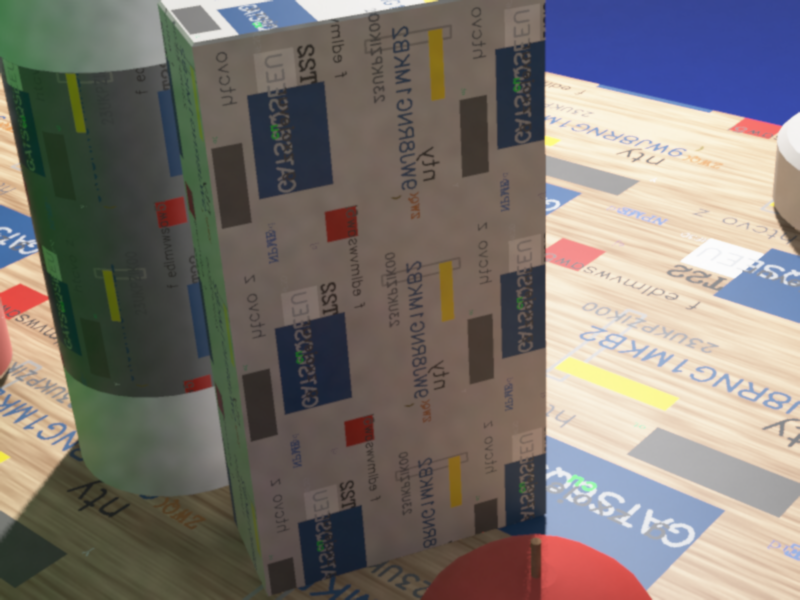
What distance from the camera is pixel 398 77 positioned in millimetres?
345

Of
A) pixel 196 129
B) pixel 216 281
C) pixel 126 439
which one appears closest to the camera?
pixel 196 129

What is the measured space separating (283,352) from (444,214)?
5.8 centimetres

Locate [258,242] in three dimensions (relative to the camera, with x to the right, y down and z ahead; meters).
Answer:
(-0.037, -0.015, 0.352)

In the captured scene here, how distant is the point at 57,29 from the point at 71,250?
0.071m

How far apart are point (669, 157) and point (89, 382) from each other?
34.3cm

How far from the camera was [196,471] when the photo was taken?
0.451 m

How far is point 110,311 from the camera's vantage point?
1.378ft

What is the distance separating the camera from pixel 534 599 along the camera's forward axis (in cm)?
31.2

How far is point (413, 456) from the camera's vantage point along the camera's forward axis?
40.3 cm

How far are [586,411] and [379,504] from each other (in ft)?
0.355

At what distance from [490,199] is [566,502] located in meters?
0.119

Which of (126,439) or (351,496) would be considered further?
(126,439)

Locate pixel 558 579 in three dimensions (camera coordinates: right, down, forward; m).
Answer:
(0.037, 0.065, 0.316)

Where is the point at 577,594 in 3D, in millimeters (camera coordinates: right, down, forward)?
(41, 68, 313)

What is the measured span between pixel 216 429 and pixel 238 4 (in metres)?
0.156

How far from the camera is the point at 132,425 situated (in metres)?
0.442

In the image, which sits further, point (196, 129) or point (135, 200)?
point (135, 200)

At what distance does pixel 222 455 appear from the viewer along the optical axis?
452 millimetres

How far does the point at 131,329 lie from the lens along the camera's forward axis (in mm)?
422

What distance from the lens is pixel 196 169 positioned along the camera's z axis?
1.166 feet

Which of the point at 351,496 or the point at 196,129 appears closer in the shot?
the point at 196,129

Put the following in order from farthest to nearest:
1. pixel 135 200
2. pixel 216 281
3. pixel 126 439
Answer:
pixel 126 439
pixel 135 200
pixel 216 281
